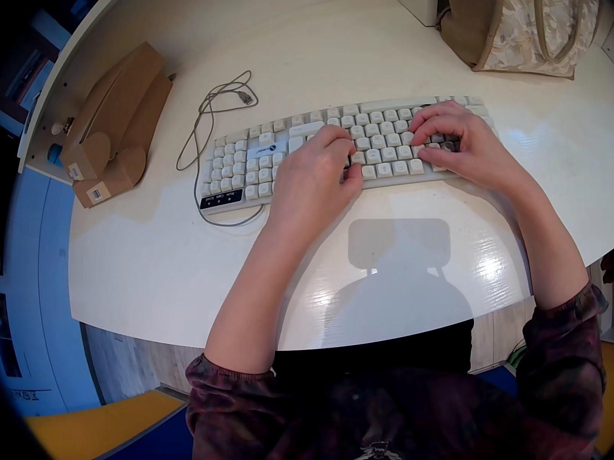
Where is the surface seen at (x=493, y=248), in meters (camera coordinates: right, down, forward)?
(0.221, 0.024, 0.216)

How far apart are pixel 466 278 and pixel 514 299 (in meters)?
0.082

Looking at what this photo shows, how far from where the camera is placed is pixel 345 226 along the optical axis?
0.274 m

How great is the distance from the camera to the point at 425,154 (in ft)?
0.748

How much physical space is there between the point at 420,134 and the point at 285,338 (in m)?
0.288

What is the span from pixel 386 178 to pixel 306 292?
16.2 centimetres

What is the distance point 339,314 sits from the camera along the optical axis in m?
0.257

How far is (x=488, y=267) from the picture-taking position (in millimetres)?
214

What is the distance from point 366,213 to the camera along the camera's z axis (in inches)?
10.58

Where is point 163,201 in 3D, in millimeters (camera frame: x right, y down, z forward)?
(-260, -50, 367)

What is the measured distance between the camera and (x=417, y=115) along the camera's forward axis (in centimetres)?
22.9

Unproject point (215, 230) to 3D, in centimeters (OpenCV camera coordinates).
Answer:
(-13.3, 0.1, 32.5)

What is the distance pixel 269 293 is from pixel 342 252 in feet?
0.322

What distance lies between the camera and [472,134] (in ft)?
0.567

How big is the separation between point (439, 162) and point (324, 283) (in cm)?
18.8

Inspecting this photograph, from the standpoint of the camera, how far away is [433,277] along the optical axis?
0.235 metres

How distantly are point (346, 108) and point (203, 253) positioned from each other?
0.935 ft

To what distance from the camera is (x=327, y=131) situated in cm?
21.9
